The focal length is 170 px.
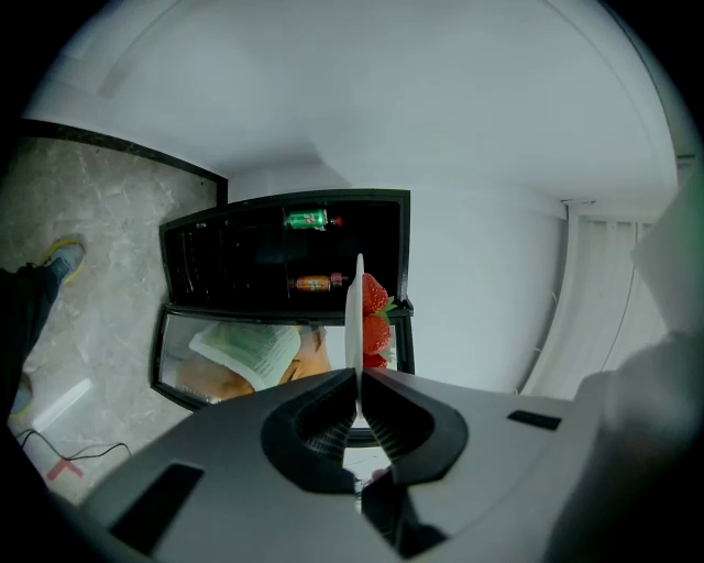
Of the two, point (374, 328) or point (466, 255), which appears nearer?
point (374, 328)

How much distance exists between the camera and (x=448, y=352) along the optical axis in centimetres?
103.4

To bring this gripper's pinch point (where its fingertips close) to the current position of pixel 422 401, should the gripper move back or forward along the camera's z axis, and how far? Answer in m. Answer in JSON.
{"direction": "back", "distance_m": 0.052}

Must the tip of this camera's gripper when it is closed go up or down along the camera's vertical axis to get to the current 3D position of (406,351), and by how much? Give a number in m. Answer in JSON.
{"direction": "down", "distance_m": 0.133}

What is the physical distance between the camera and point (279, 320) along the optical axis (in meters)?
0.491

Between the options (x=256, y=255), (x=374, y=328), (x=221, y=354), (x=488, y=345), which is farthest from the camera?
(x=488, y=345)

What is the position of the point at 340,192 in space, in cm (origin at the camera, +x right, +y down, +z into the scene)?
(-4.0, -25.6, 43.7)

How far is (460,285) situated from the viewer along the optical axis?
36.78 inches

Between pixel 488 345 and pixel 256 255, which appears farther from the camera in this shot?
pixel 488 345

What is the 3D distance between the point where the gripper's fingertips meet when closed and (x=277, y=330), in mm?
636

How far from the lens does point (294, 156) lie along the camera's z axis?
0.697 meters

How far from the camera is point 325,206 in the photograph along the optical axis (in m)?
0.496

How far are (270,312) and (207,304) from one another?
0.322 m

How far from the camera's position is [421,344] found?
1.026 m

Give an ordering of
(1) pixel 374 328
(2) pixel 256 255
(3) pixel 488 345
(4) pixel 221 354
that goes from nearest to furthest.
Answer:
(1) pixel 374 328 < (4) pixel 221 354 < (2) pixel 256 255 < (3) pixel 488 345

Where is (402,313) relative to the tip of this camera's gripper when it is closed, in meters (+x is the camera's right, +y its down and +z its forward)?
(0.127, 0.035, 0.346)

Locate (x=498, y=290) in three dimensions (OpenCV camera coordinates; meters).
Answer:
(0.993, 0.056, 0.930)

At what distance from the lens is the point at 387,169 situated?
78.6 cm

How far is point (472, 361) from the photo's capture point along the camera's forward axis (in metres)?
1.053

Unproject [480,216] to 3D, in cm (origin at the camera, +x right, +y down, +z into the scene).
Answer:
(76.9, -40.9, 83.3)

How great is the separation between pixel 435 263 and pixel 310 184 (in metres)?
0.834

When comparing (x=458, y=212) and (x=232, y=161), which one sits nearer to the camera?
(x=232, y=161)

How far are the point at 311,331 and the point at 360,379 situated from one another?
74.7 centimetres

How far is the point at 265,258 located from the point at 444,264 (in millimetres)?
963

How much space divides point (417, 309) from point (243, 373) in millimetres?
925

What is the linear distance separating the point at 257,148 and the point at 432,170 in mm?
900

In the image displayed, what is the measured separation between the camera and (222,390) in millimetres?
380
